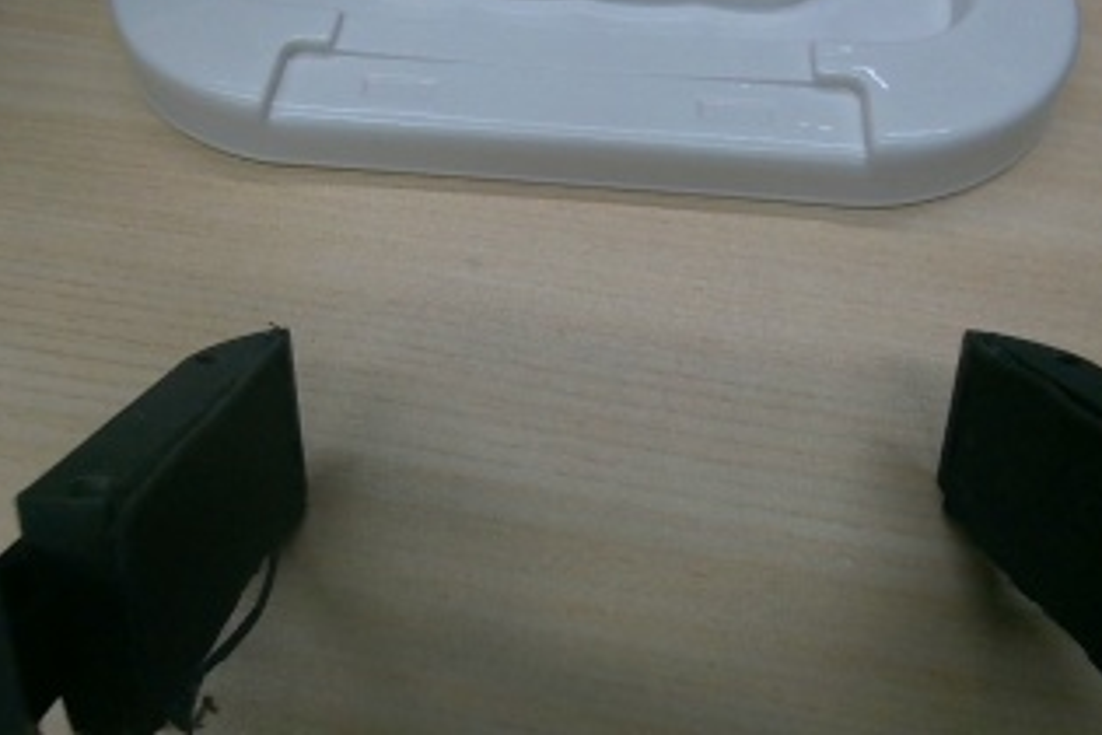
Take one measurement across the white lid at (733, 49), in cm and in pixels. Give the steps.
True size ≈ 15.5 cm
Endpoints: (131, 49), (1072, 49)
Apparent size = 1072 − 131 = 941 px
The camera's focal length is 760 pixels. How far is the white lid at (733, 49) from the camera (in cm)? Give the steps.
Distance = focal length × true size / apparent size = 760 × 15.5 / 941 = 12.5 cm
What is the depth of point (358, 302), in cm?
11.8
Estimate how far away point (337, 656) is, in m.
0.094
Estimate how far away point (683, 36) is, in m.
0.135
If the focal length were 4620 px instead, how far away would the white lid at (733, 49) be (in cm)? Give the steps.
Distance = focal length × true size / apparent size = 4620 × 15.5 / 941 = 76.1 cm
